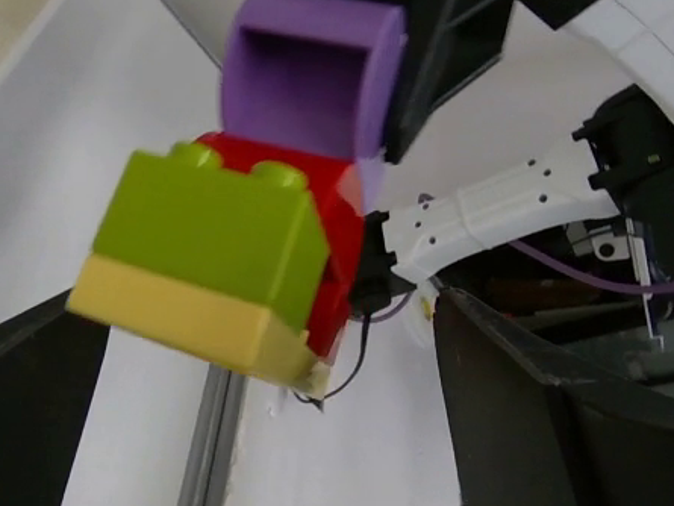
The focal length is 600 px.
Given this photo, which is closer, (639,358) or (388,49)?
(388,49)

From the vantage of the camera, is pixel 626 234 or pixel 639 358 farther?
pixel 639 358

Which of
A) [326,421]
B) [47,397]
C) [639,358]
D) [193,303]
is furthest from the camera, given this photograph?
[639,358]

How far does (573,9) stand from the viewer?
0.29 metres

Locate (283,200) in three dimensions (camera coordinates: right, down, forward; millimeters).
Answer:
(-8, -8, 92)

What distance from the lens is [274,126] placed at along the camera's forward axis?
130 mm

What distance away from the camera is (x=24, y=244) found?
1.296 ft

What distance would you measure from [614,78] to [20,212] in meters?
0.69

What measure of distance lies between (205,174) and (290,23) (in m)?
0.04

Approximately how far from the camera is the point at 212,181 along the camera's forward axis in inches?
3.71

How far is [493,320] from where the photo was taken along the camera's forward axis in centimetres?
11.9

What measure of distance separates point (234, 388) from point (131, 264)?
1.532ft

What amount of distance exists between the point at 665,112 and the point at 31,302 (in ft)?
1.45

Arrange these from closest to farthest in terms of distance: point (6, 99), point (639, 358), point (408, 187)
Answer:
point (6, 99) → point (408, 187) → point (639, 358)

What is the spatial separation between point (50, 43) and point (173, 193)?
46.4 centimetres

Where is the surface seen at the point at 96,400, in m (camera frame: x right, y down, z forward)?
(-0.169, 0.104, 0.407)

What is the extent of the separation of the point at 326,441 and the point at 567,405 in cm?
59.2

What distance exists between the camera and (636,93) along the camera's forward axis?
46.2cm

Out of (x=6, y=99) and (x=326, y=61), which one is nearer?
(x=326, y=61)

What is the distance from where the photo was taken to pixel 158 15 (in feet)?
2.05

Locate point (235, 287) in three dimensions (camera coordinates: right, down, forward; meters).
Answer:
(-0.015, 0.005, 0.089)

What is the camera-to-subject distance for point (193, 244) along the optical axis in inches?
3.60

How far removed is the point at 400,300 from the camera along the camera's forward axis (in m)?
0.92
